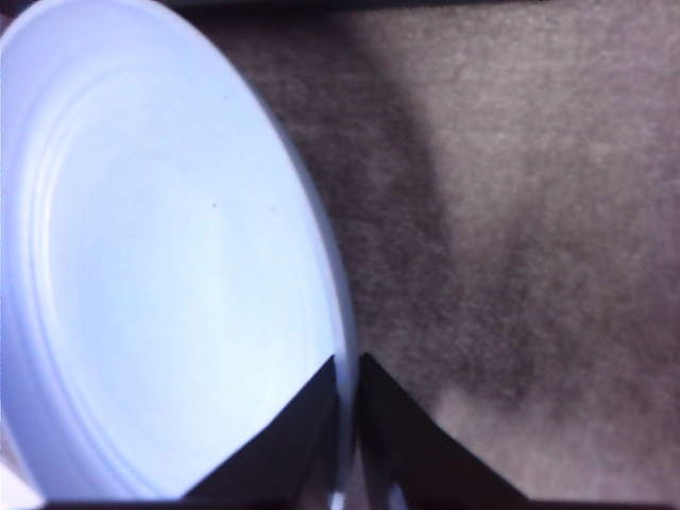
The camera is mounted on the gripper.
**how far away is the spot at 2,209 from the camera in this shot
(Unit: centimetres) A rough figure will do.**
Looks like 19 centimetres.

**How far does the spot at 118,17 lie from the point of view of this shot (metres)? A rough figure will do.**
It's about 0.13 metres away.

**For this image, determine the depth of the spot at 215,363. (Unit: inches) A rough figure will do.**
Depth: 6 inches.

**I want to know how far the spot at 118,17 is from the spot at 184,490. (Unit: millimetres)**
Best guess: 151 millimetres.

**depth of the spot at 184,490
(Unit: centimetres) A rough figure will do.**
About 17 centimetres.

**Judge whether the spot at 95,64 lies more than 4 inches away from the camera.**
yes

